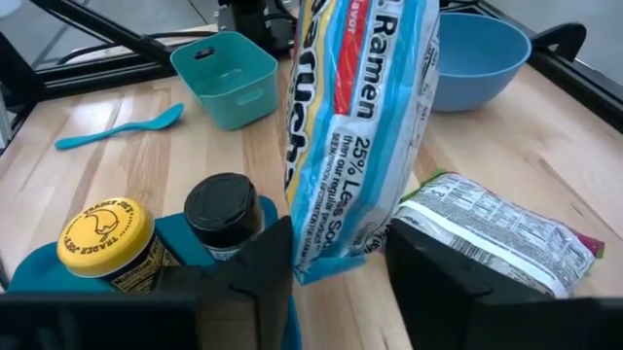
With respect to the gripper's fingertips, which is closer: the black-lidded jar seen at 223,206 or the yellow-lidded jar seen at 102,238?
the black-lidded jar
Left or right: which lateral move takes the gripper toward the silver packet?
right
